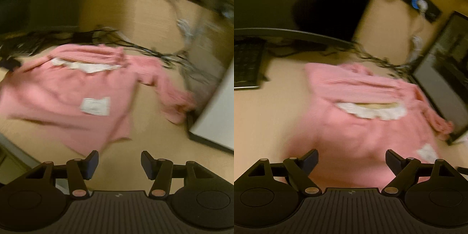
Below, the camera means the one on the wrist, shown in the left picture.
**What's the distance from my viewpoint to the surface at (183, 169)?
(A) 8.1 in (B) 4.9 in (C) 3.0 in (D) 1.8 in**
(C) 3.0 in

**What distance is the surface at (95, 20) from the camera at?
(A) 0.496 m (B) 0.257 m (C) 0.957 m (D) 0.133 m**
(A) 0.496 m

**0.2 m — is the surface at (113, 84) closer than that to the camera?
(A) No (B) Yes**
(A) No

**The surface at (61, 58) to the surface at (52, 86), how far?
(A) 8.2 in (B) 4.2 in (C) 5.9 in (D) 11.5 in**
(B) 4.2 in

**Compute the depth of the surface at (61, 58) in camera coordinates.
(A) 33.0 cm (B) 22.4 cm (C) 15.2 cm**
(A) 33.0 cm

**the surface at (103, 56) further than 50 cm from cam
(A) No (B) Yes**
(A) No

